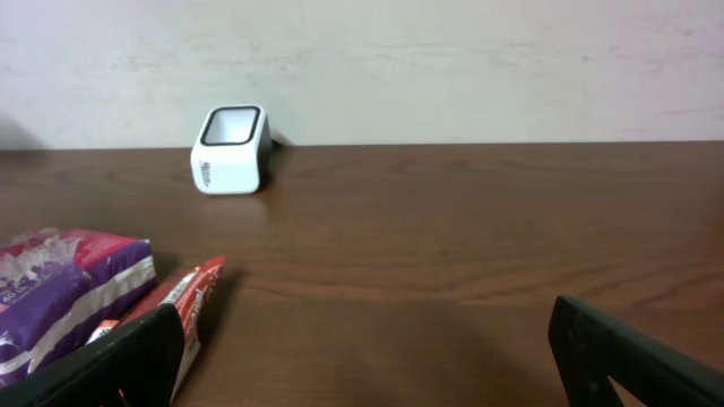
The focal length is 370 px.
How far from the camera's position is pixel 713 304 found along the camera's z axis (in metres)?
0.294

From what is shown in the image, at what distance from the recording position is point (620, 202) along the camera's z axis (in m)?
0.425

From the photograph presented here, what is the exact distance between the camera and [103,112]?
61.6cm

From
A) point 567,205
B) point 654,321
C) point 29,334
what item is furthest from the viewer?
point 567,205

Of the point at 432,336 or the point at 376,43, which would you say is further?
the point at 376,43

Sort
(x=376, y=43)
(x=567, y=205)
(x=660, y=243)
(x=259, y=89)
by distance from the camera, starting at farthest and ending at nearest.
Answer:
(x=259, y=89), (x=376, y=43), (x=567, y=205), (x=660, y=243)

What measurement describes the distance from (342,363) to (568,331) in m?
0.210

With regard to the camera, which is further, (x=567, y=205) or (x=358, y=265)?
(x=567, y=205)

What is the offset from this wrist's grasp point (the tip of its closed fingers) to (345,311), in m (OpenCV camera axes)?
(-0.011, 0.057, 0.214)

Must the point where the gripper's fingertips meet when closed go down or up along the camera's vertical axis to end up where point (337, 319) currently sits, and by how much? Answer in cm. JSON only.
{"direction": "down", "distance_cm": 6.2}

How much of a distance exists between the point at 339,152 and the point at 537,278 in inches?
13.89

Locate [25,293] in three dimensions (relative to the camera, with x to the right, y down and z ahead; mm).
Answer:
(-236, 65, 258)

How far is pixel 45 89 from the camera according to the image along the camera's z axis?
1.978ft

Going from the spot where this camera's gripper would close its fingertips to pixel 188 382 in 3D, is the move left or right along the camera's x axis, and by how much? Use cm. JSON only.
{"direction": "left", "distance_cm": 12.2}

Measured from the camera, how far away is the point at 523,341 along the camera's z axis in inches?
10.78

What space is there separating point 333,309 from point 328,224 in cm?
12.5

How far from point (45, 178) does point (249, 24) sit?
39.5 cm

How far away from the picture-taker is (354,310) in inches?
12.19

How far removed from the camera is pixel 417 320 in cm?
29.7

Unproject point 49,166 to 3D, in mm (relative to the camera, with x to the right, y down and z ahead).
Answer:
(-510, -58, 598)

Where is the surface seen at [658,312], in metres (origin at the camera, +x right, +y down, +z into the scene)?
(0.239, 0.088, 0.289)

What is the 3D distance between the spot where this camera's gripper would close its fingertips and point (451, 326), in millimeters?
219

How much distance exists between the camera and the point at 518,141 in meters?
0.581

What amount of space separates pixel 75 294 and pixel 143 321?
0.252 meters

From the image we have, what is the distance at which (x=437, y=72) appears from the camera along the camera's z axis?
53.7 cm

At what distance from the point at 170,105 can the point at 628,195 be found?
0.672 meters
